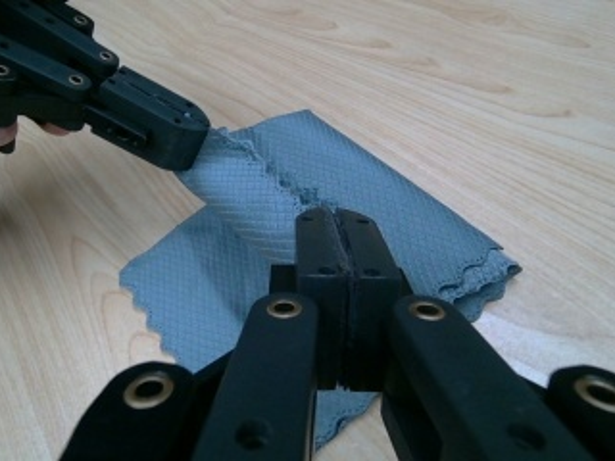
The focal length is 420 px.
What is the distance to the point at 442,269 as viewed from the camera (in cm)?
15.6

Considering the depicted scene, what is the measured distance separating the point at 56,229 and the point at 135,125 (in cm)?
11.1

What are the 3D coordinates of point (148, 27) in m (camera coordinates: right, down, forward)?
(-0.136, -0.174, 0.352)

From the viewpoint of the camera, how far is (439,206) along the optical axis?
0.177 m

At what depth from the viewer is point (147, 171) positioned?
240 mm

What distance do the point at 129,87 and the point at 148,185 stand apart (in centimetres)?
8.8

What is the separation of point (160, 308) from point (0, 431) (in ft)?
0.251

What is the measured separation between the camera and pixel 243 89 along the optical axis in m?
0.274

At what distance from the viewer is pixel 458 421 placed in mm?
50

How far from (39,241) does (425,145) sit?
8.36 inches

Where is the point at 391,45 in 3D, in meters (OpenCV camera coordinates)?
(0.054, -0.121, 0.273)

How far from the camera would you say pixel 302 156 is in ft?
0.683

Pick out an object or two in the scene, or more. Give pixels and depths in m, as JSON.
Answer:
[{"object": "cloth", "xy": [391, 206], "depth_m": 0.175}]

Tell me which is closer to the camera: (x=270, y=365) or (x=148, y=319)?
(x=270, y=365)

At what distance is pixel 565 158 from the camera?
19.4 cm

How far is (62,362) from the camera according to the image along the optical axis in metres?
0.175

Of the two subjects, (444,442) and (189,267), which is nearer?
(444,442)

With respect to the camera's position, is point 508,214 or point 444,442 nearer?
point 444,442
